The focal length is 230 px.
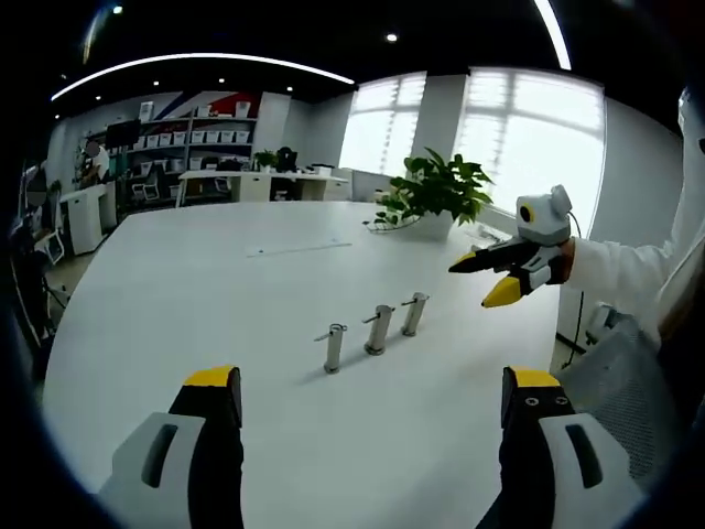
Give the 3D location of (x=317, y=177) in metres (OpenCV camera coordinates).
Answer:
(-0.726, -1.297, 3.170)

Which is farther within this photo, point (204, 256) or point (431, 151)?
point (431, 151)

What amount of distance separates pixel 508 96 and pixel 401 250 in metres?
2.725

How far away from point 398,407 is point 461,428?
0.076 meters

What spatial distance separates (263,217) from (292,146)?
17.453 ft

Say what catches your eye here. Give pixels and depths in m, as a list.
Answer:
- potted plant (436, 192): 0.821 m

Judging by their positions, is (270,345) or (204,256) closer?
(270,345)

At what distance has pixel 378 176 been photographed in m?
1.839

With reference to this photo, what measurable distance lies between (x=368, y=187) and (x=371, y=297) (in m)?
1.528

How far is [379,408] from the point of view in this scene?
211 millimetres

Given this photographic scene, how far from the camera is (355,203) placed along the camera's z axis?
132.6 cm

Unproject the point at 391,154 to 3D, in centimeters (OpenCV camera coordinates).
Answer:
(37.3, -174.2, 331.3)

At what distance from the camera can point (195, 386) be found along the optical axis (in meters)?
0.067

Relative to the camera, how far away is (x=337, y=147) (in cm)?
427.3

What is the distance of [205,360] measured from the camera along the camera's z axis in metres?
0.205

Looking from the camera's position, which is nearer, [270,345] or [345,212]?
[270,345]

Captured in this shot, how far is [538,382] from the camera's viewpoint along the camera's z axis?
0.077 metres

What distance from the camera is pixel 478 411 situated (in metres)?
0.213
